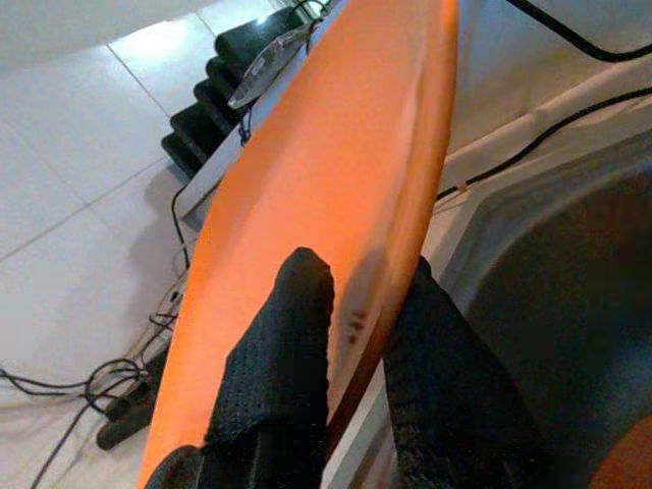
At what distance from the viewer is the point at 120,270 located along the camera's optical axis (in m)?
0.790

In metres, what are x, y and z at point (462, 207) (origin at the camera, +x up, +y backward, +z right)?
(0.034, -0.425, 0.142)

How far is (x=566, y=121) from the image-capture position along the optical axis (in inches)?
14.45

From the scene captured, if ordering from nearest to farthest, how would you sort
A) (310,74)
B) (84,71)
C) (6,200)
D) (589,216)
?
(310,74) → (589,216) → (6,200) → (84,71)

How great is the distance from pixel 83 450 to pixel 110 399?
0.285 feet

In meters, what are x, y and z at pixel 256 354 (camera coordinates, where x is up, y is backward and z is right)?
(-0.018, -0.066, -0.011)

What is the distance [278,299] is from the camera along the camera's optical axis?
0.252 ft

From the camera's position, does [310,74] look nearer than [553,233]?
Yes

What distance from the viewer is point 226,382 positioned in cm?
6.5

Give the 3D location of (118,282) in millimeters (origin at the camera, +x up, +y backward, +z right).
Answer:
(-82, -782, -400)

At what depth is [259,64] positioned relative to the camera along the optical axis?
46.7 cm

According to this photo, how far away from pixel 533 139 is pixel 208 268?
330 millimetres

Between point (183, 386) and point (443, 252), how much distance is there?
0.255 metres

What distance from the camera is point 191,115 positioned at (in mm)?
766

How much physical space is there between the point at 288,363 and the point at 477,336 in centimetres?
3.2

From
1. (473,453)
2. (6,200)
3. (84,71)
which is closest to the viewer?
(473,453)

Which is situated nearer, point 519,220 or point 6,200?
point 519,220

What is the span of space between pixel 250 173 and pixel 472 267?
18.9cm

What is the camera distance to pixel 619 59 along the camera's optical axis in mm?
272

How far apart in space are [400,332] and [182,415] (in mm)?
178

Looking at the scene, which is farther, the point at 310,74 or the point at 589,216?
the point at 589,216

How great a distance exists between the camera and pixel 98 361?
718 millimetres

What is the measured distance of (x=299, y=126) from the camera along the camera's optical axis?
0.220 meters
